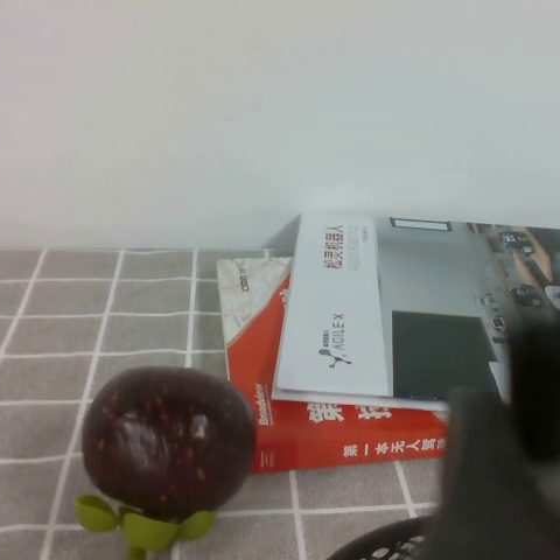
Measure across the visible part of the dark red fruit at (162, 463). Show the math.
True size ≈ 6.1 cm
Opposite edges: (83, 458), (248, 470)
Size in the image = √((248 - 83)² + (470 - 458)²) = 165 px
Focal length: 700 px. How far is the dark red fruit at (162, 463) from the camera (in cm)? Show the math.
Distance from the camera = focal length · true size / size in the image = 700 · 6.1 / 165 = 25.9 cm
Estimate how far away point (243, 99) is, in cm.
42.8
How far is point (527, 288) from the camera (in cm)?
44.1
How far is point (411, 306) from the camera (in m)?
0.413
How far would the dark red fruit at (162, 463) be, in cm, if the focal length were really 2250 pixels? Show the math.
Distance from the camera = focal length · true size / size in the image = 2250 · 6.1 / 165 = 83.2 cm
